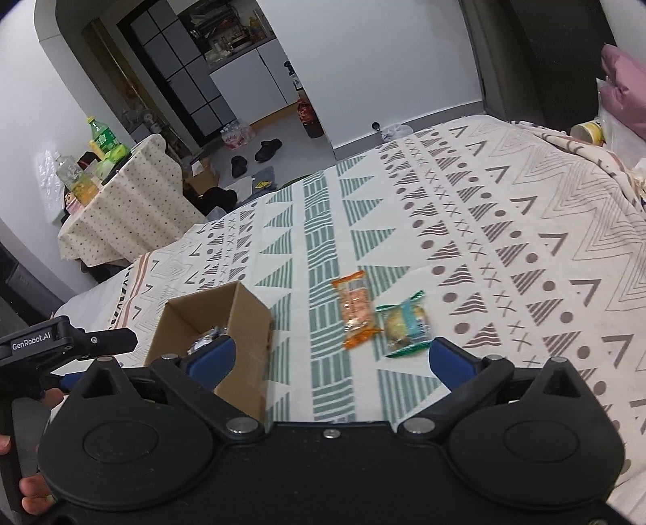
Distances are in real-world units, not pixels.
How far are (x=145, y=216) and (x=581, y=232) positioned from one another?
1132 millimetres

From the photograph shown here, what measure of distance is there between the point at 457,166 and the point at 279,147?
1804mm

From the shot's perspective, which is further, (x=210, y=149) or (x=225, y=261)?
(x=210, y=149)

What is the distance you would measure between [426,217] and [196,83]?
3233 millimetres

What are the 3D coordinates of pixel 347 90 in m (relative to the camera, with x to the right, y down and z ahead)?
(0.084, -0.879, 1.337)

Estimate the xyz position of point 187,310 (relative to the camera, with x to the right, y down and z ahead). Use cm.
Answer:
(-22.6, 7.1, 43.1)

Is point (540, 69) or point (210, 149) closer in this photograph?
point (540, 69)

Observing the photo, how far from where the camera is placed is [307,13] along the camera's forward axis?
101.7cm

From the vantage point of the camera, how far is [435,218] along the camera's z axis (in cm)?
44.1

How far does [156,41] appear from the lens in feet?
6.831

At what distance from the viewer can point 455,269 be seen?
37.0cm

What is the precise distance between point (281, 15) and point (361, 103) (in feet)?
2.059

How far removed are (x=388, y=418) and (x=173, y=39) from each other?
3.518 m

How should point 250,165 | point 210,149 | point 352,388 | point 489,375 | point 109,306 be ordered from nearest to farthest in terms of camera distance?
point 489,375 → point 352,388 → point 109,306 → point 250,165 → point 210,149

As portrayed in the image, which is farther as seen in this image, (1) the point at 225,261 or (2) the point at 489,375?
(1) the point at 225,261

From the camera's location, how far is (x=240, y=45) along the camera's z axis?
2.095m

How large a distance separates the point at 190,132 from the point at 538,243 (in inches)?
140.96

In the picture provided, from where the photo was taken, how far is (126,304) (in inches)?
26.96

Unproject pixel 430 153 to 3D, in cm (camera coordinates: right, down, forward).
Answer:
(19.3, -21.7, 53.6)

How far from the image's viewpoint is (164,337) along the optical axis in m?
0.398

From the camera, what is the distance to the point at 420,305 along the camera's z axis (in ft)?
1.179

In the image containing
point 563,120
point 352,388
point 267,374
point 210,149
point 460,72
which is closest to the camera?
point 352,388

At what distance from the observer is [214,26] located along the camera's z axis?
2072mm
